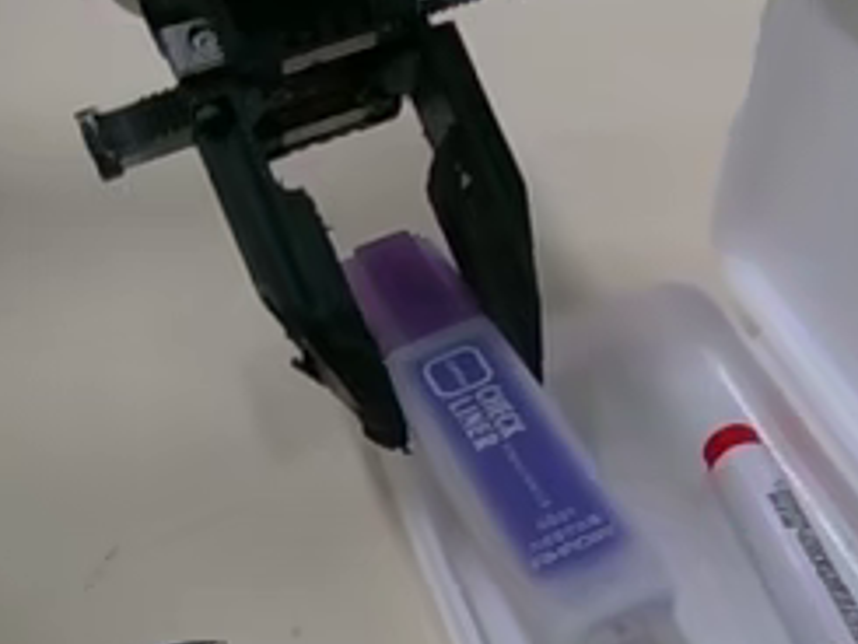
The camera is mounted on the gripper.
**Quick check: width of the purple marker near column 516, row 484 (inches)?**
1.0 in

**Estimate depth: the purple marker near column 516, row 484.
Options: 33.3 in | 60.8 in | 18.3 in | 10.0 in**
10.0 in

